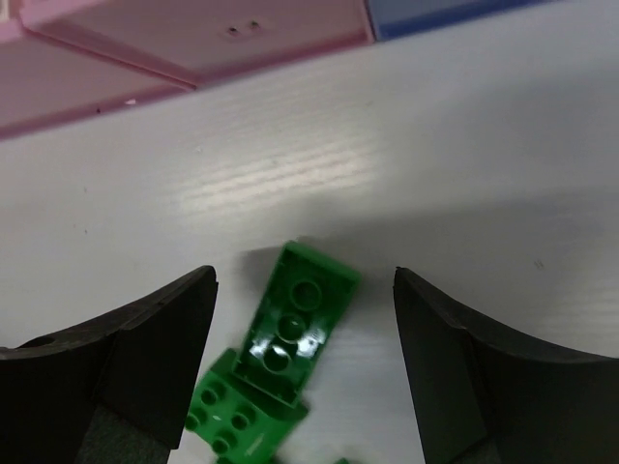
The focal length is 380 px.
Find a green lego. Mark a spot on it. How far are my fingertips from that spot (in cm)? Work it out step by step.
Where the fingertips would meet: at (303, 278), depth ≈ 14.9 cm
Green lego: at (310, 289), depth ≈ 14.7 cm
Ahead = object depth − fingertip depth = 14.7 − 14.9 = -0.2 cm
Right of the fingertips ≈ 0.3 cm
Down from the fingertips ≈ 0.4 cm
Distance = √(ahead² + right² + down²) = √((-0.2)² + 0.3² + 0.4²) = 0.5 cm
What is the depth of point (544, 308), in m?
0.141
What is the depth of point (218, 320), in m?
0.173
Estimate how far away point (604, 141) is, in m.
0.128
